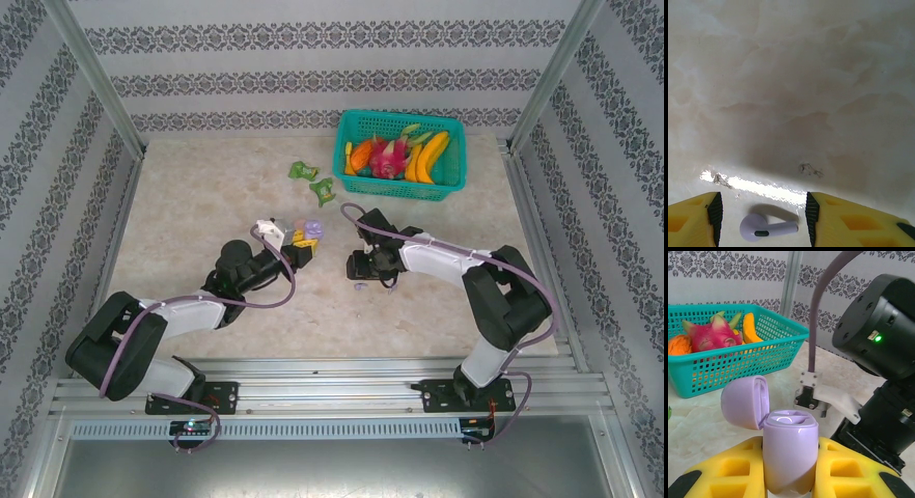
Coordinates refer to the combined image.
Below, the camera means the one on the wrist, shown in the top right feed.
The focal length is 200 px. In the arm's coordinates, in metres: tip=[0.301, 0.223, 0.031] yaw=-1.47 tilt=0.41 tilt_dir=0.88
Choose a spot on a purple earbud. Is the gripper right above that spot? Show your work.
Purple earbud: pixel (758, 229)
Going straight down, the gripper lands at: (775, 182)
Offset right in the image ≈ -0.006 m
Offset up in the image ≈ -0.023 m
Image right, in the arm's axes = (cos(yaw), sin(yaw)) = (cos(-1.47), sin(-1.47)) = (0.101, -0.995)
Image up, in the arm's axes = (-sin(yaw), cos(yaw)) = (0.995, 0.101)
Move = offset right × image right + offset up × image up = -0.006 × (0.101, -0.995) + (-0.023) × (0.995, 0.101) = (-0.023, 0.004) m
New position = tip + move = (0.301, 0.223) + (-0.023, 0.004) = (0.278, 0.227) m
Distance to move = √((-0.023)² + 0.004²) = 0.023 m
Lined up (within 0.02 m)? 0.023 ≥ 0.02, so no
